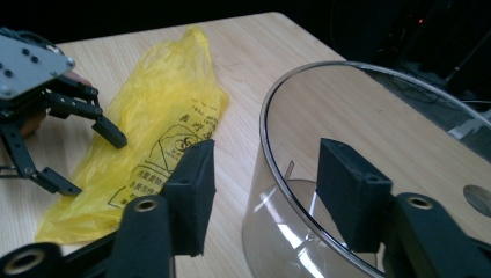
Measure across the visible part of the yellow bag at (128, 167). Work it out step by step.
Real size ≈ 29.5 cm
Endpoints: (79, 241), (208, 48)
Size in pixels = sqrt((208 - 79)^2 + (241 - 48)^2) = 232 px
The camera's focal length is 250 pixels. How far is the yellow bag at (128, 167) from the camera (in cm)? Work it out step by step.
Depth = focal length * real size / size in pixels = 250 * 29.5 / 232 = 31.8 cm
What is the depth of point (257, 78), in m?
0.434
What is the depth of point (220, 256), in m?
0.239
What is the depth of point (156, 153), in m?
0.277
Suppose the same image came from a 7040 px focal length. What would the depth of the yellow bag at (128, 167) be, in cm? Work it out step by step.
Depth = focal length * real size / size in pixels = 7040 * 29.5 / 232 = 895.2 cm
